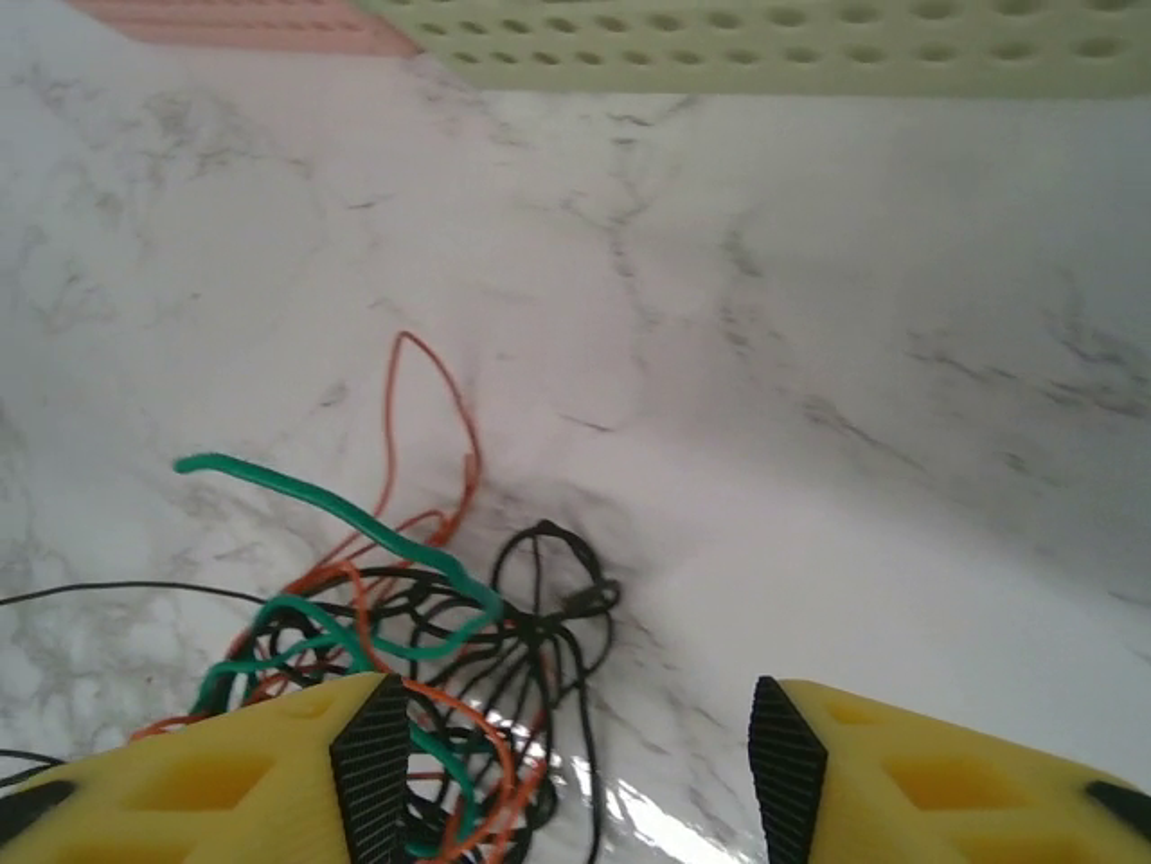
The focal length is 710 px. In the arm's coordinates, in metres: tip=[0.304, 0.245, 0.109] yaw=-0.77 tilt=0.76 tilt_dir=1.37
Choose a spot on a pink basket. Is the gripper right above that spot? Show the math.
Pink basket: at (274, 26)
Where the gripper would land: (756, 635)
Offset right in the picture: about -0.162 m
Offset up in the picture: about 0.211 m
Picture right, in the arm's axes = (cos(yaw), sin(yaw)) = (cos(-0.77), sin(-0.77)) = (0.718, -0.696)
Picture up, in the arm's axes = (-sin(yaw), cos(yaw)) = (0.696, 0.718)
Move = offset right * picture right + offset up * picture up = -0.162 * (0.718, -0.696) + 0.211 * (0.696, 0.718) = (0.031, 0.264) m
Target = tip + move = (0.304, 0.245) + (0.031, 0.264) = (0.335, 0.509) m
Distance to move = sqrt(0.031^2 + 0.264^2) = 0.266 m
Lined up (within 0.02 m)? 0.266 >= 0.02, so no
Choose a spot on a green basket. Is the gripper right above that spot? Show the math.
Green basket: at (633, 45)
Where the gripper would land: (756, 635)
Offset right in the picture: about -0.017 m
Offset up in the picture: about 0.148 m
Picture right, in the arm's axes = (cos(yaw), sin(yaw)) = (cos(-0.77), sin(-0.77)) = (0.718, -0.696)
Picture up, in the arm's axes = (-sin(yaw), cos(yaw)) = (0.696, 0.718)
Move = offset right * picture right + offset up * picture up = -0.017 * (0.718, -0.696) + 0.148 * (0.696, 0.718) = (0.091, 0.118) m
Target = tip + move = (0.304, 0.245) + (0.091, 0.118) = (0.395, 0.363) m
Distance to move = sqrt(0.091^2 + 0.118^2) = 0.149 m
Lined up (within 0.02 m)? 0.149 >= 0.02, so no
